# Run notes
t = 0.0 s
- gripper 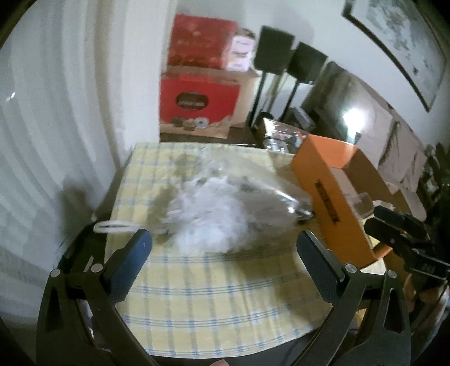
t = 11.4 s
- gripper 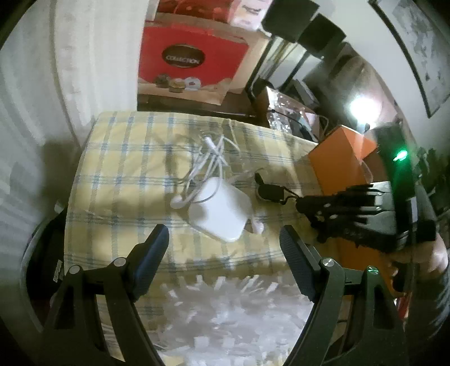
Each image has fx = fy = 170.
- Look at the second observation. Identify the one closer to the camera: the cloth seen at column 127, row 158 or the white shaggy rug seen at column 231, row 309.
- The white shaggy rug is nearer.
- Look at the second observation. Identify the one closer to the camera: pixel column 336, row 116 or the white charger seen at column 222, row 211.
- The white charger seen at column 222, row 211 is the nearer one.
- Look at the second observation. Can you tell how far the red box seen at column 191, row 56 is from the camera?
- 36.4cm.
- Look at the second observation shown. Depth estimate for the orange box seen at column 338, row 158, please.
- Roughly 23.6cm from the viewpoint.
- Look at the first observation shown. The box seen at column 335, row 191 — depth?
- The box seen at column 335, row 191 sits about 25.8cm away.
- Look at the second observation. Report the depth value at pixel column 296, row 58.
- Depth: 72.8cm.
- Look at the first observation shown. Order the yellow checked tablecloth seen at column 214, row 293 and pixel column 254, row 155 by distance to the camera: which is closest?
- That's the yellow checked tablecloth seen at column 214, row 293.
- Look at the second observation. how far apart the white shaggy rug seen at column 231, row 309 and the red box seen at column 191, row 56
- approx 50.4cm
